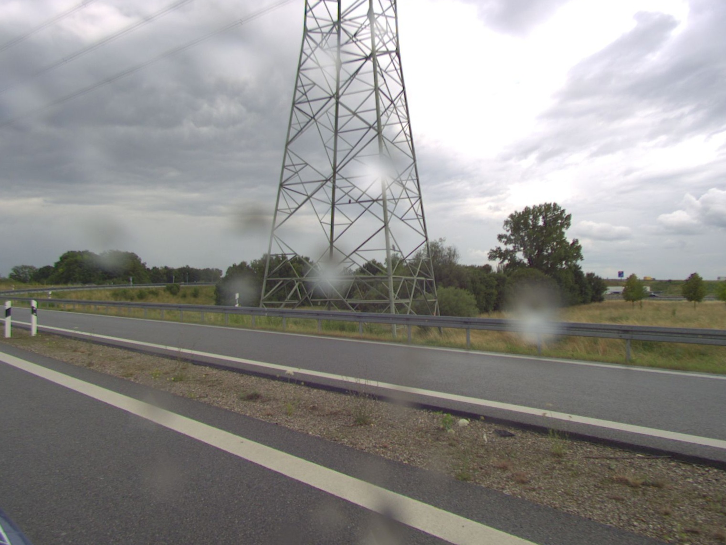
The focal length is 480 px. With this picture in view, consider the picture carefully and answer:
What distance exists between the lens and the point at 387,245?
95.9 feet

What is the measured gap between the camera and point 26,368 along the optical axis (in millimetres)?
8515

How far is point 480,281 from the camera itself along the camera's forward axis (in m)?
79.0

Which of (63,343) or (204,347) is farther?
(63,343)

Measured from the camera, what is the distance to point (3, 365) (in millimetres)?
8771

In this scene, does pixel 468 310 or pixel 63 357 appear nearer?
pixel 63 357

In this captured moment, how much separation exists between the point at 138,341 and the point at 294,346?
176 inches

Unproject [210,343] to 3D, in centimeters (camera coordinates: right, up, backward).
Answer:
(-420, -190, -1316)

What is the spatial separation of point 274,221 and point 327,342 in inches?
815

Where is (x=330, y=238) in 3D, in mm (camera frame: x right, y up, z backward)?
(-2764, 2863, -40805)

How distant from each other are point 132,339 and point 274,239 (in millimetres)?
20273

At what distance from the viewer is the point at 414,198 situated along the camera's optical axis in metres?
37.6

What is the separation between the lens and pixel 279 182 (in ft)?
110

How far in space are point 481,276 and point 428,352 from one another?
7018 centimetres

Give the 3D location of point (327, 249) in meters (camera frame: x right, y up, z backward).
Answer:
(-2.99, 1.89, -40.34)

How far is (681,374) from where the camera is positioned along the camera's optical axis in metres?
8.92

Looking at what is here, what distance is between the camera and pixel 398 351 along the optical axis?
38.7 feet

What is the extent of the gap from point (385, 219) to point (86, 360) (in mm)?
21552

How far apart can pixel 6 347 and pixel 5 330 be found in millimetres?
7577

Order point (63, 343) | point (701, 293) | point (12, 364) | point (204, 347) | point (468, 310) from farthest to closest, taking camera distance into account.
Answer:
point (701, 293), point (468, 310), point (63, 343), point (204, 347), point (12, 364)

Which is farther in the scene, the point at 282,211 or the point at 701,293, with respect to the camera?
the point at 701,293

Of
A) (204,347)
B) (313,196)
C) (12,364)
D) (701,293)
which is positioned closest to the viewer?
(12,364)

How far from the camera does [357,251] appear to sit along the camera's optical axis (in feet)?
98.9
